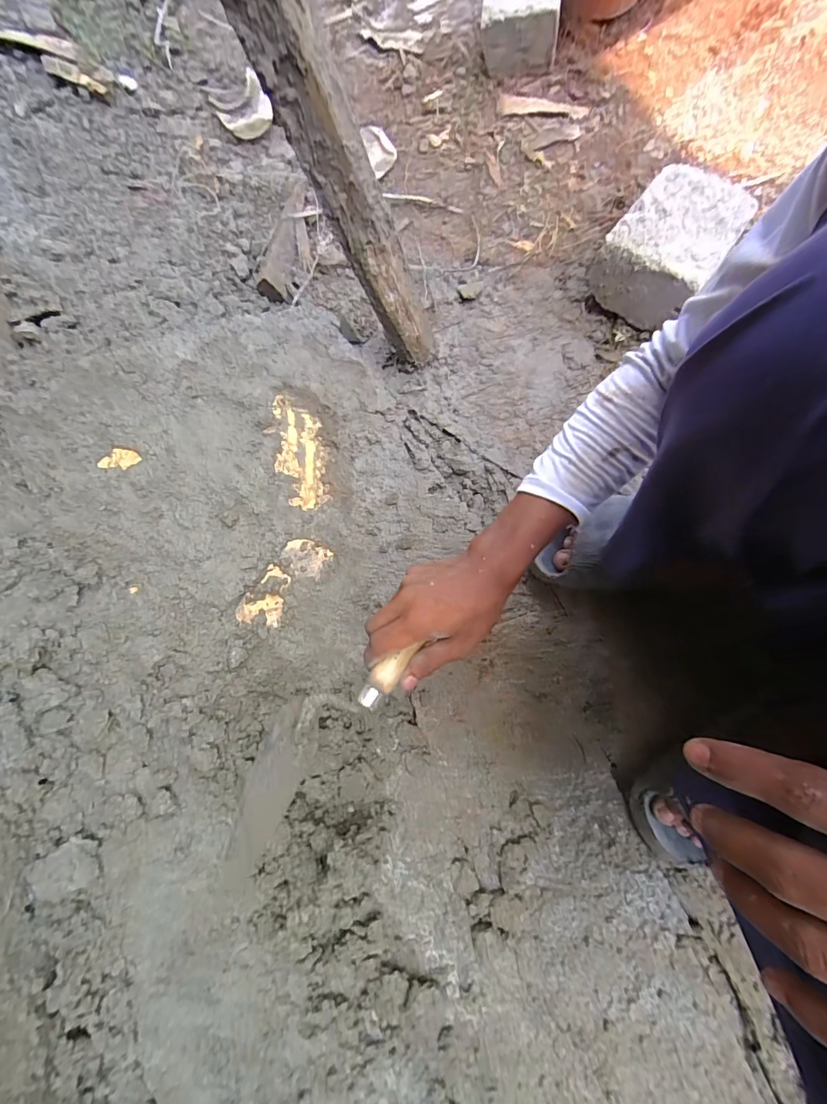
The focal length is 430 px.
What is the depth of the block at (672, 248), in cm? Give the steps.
Opposite edges: (725, 178), (611, 313)
Real size ≈ 25.9 cm
Size in pixels = √((725 - 611)² + (313 - 178)²) = 177 px
Depth = focal length · real size / size in pixels = 430 · 25.9 / 177 = 62.9 cm
